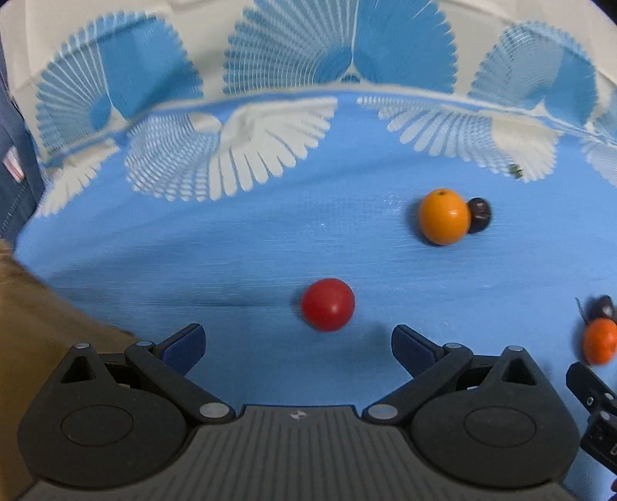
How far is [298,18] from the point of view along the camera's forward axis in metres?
0.22

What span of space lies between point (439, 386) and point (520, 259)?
6.87 inches

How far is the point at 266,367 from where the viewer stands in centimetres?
16.4

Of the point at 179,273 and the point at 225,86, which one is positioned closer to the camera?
the point at 179,273

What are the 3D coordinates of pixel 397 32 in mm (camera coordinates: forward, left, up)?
(227, -105, 245)

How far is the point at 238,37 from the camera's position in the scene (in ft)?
0.75

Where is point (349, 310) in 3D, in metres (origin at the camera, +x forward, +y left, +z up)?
(0.161, -0.028, -0.030)

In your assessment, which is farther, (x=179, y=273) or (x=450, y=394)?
(x=179, y=273)

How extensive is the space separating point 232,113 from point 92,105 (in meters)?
0.20

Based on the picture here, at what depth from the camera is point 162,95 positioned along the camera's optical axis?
27.2 cm

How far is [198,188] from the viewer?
24.2 centimetres

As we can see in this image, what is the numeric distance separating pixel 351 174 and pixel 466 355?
18.0cm

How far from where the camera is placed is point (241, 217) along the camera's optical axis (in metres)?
0.22

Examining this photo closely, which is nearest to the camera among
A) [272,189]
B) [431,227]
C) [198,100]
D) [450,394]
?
[450,394]

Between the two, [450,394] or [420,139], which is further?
[420,139]

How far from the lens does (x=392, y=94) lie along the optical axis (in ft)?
0.91

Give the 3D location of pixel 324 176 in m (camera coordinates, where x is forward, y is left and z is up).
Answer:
(0.231, -0.020, 0.067)

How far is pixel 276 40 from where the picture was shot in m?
0.23

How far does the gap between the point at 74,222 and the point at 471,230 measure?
0.40 meters

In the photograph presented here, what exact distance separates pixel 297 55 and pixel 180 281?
0.25 meters

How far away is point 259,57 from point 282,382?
0.994ft

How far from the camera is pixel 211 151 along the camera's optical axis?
0.26 m

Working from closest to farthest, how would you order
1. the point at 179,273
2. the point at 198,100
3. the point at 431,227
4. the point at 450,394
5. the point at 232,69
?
the point at 450,394 < the point at 431,227 < the point at 179,273 < the point at 232,69 < the point at 198,100
